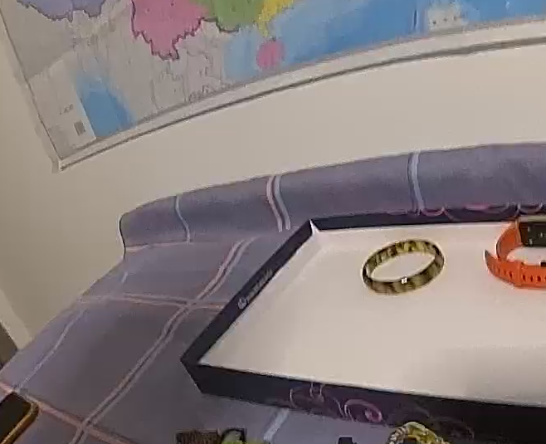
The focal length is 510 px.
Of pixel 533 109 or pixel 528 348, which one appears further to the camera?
pixel 533 109

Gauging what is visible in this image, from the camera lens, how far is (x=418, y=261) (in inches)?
14.97

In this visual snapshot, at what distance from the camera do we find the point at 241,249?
52.9 centimetres

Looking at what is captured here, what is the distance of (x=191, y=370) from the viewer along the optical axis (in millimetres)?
338

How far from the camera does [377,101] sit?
48.1 cm

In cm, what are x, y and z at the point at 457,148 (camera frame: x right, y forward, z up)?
(16.7, 45.0, 7.2)

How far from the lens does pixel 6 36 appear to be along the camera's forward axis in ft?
2.558

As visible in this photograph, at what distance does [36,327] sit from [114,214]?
80.1 centimetres

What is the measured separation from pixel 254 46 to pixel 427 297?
1.094ft

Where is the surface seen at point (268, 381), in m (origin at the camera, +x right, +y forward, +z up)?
(-0.004, 0.289, -0.093)

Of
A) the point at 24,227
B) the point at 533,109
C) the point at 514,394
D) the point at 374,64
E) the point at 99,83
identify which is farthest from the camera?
the point at 24,227

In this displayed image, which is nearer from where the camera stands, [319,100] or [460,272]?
[460,272]

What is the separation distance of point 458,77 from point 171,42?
34.0 cm

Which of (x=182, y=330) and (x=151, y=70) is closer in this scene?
(x=182, y=330)

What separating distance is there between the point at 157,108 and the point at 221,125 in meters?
0.110

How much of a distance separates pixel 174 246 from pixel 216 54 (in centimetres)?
23.5

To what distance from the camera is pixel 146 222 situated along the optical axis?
2.432 feet

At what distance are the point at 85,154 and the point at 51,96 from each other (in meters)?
0.119

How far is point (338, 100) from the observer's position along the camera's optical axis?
1.658 feet

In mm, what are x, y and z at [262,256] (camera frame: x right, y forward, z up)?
(-10, 502, -34)

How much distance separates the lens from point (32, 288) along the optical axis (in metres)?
1.259

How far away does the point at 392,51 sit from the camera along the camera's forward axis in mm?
446

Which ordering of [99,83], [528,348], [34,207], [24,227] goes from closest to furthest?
[528,348]
[99,83]
[34,207]
[24,227]
